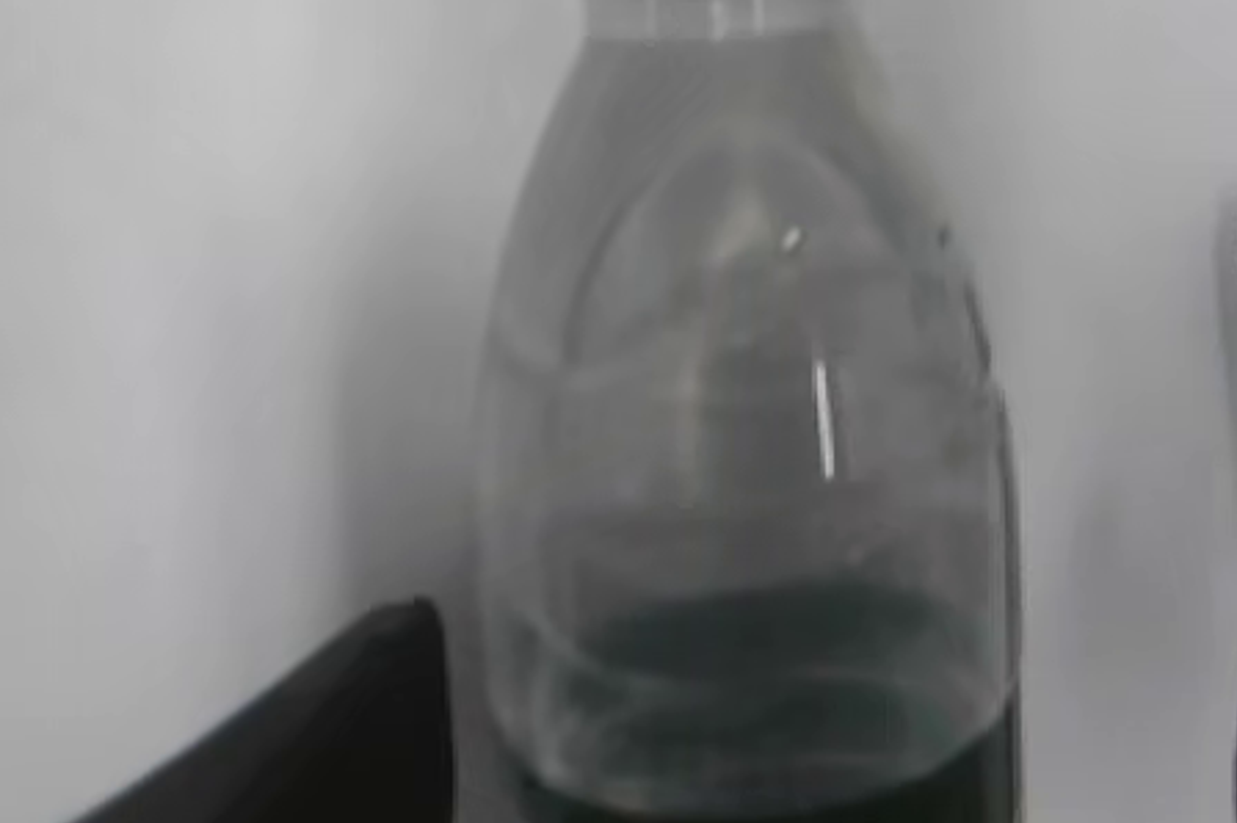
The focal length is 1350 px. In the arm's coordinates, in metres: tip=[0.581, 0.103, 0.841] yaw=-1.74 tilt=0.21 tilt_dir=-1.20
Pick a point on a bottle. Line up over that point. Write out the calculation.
Bottle: at (752, 597)
Spot straight below the gripper: (825, 694)
Gap right in the image ≈ -0.007 m
Gap up in the image ≈ 0.009 m
Image right, in the arm's axes = (cos(yaw), sin(yaw)) = (cos(-1.74), sin(-1.74)) = (-0.168, -0.986)
Image up, in the arm's axes = (-sin(yaw), cos(yaw)) = (0.986, -0.168)
Move = gap right * image right + gap up * image up = -0.007 * (-0.168, -0.986) + 0.009 * (0.986, -0.168) = (0.010, 0.005) m
Goal = tip + move = (0.581, 0.103) + (0.010, 0.005) = (0.591, 0.108) m
Distance to move = sqrt(0.010^2 + 0.005^2) = 0.011 m
Lined up to begin with (within 0.02 m)? 0.011 < 0.02, so yes
